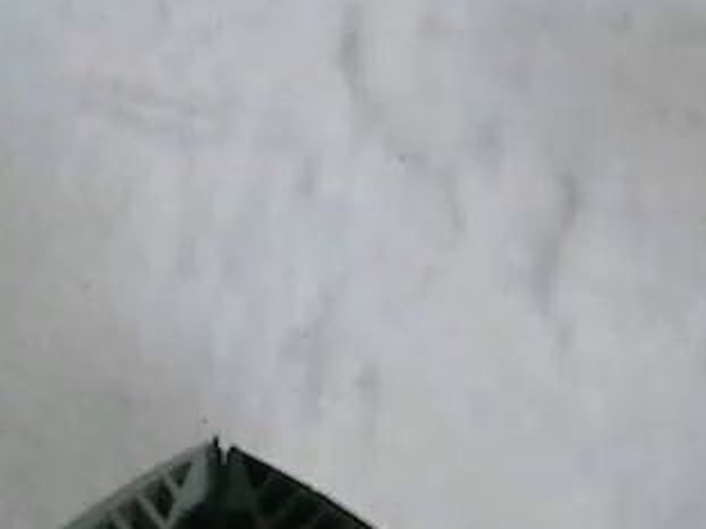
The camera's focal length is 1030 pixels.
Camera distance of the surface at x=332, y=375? I'd estimate 16.7 cm.
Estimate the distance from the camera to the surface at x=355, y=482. About 16.2 cm from the camera.
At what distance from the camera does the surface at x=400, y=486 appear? I'd say 16.1 cm.
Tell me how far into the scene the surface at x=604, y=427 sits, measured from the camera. Looks like 15.8 cm.
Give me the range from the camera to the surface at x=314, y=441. Maybe 16.4 cm.
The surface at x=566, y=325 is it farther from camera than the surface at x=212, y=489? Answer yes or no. yes
